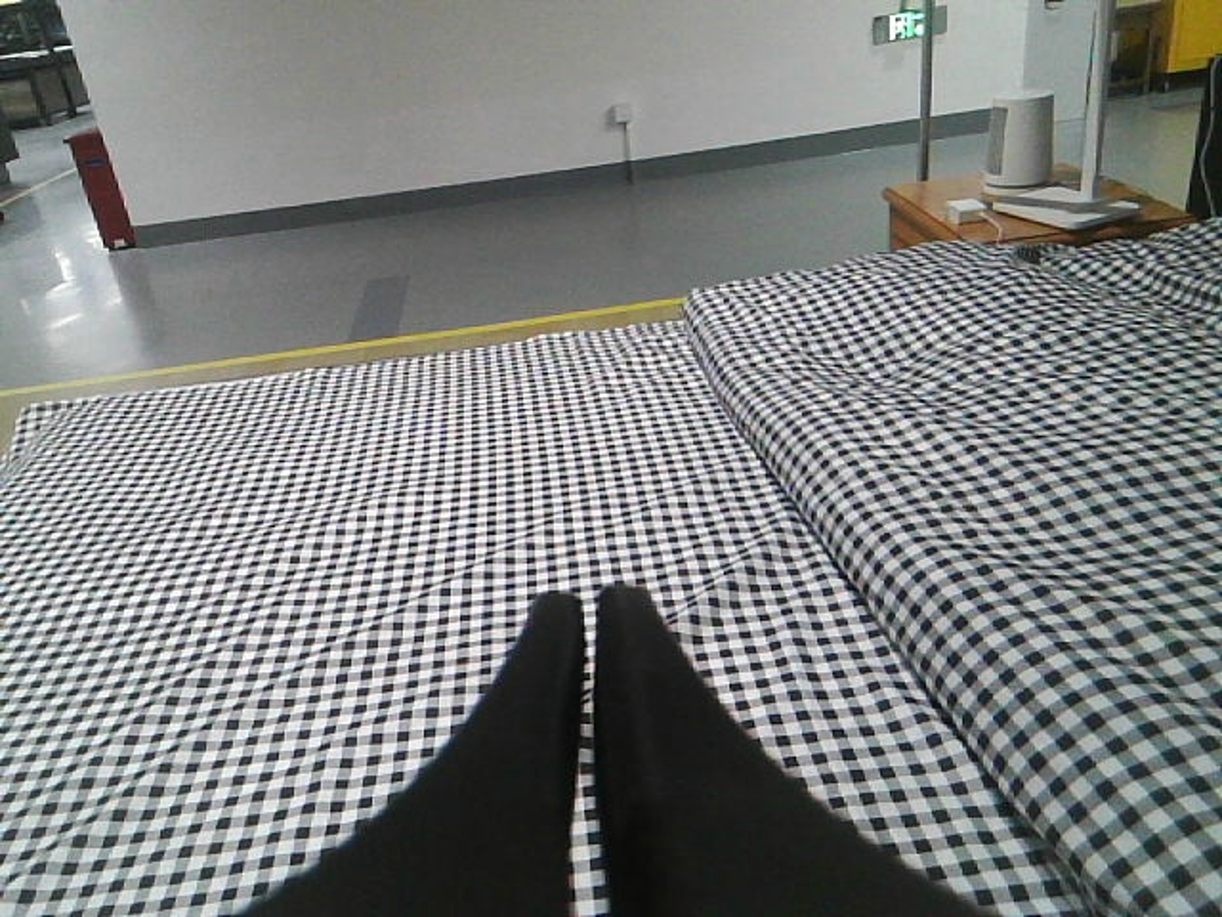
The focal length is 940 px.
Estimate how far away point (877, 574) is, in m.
0.78
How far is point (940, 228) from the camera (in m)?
1.81
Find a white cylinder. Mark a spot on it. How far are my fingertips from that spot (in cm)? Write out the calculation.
Where the fingertips would meet: pixel (589, 654), depth: about 12.0 cm
White cylinder: pixel (1020, 125), depth: about 184.4 cm
Forward = object depth - fingertip depth = 184.4 - 12.0 = 172.4 cm
Right of the fingertips: about 84.0 cm
Down from the fingertips: about -59.9 cm
Straight-line distance = sqrt(forward^2 + right^2 + down^2) = sqrt(172.4^2 + 84.0^2 + (-59.9)^2) = 200.9 cm
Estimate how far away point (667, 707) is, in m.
0.09
